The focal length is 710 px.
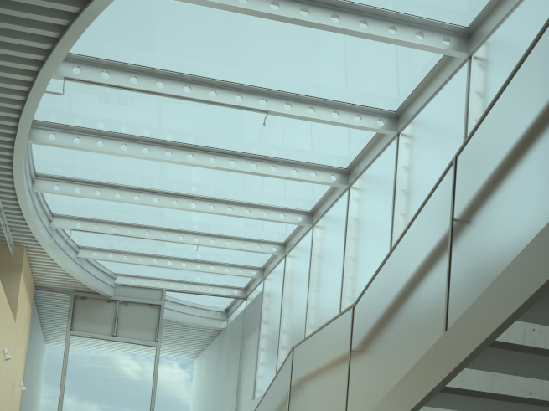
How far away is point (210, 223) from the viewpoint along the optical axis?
13424mm

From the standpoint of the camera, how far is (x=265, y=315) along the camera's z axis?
15.0 meters

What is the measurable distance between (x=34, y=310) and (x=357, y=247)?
8729 mm

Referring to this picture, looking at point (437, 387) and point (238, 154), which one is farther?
point (238, 154)

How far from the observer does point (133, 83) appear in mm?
9203

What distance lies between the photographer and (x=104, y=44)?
852cm

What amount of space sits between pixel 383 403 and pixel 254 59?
206 inches

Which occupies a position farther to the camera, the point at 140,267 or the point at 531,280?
the point at 140,267

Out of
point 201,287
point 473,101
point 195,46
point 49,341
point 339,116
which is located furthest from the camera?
point 201,287

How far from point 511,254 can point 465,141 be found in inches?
35.9

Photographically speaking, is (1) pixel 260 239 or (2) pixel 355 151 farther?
(1) pixel 260 239

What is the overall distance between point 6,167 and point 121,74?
2.50 metres

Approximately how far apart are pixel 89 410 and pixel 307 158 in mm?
8113

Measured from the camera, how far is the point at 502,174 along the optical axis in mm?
3594

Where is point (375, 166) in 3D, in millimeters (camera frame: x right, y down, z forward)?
(1361, -481, 10203)

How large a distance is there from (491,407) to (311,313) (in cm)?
771

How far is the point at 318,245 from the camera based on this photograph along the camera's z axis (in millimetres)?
12181

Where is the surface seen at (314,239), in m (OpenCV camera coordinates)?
(0.67, 0.56, 12.45)

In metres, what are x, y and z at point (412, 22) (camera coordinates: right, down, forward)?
(1.38, -1.72, 7.99)

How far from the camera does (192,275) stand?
16558mm

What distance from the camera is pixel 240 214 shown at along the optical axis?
1242 cm

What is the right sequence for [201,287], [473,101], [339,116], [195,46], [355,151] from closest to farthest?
[473,101]
[195,46]
[339,116]
[355,151]
[201,287]

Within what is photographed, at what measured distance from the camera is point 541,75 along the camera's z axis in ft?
11.4
